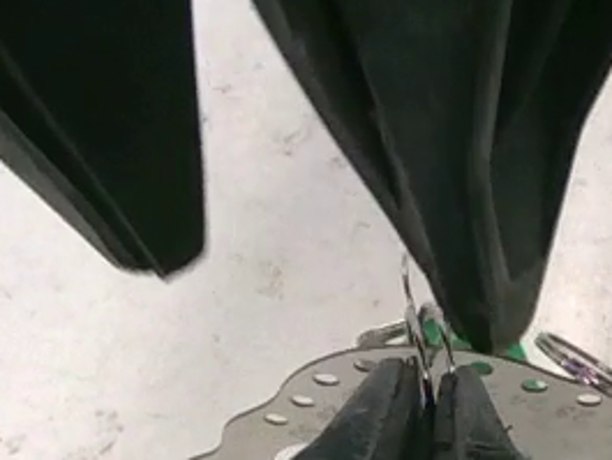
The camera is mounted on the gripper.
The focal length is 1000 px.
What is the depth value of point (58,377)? 40.9 cm
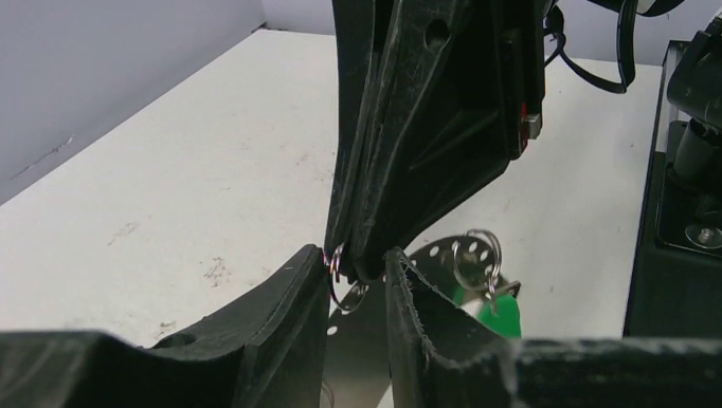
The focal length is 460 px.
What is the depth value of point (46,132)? 65.0 cm
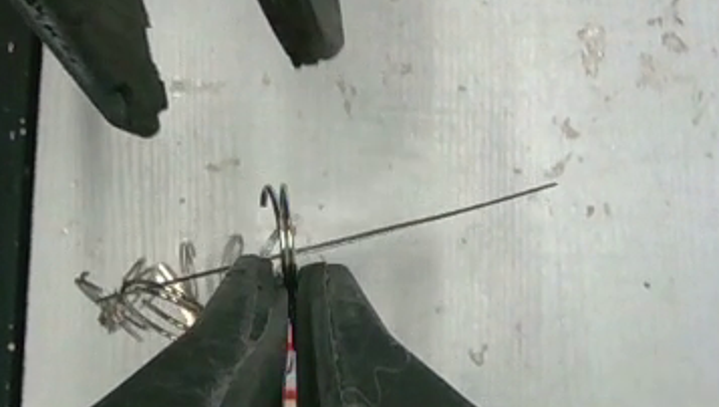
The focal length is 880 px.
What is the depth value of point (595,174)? 34.9 cm
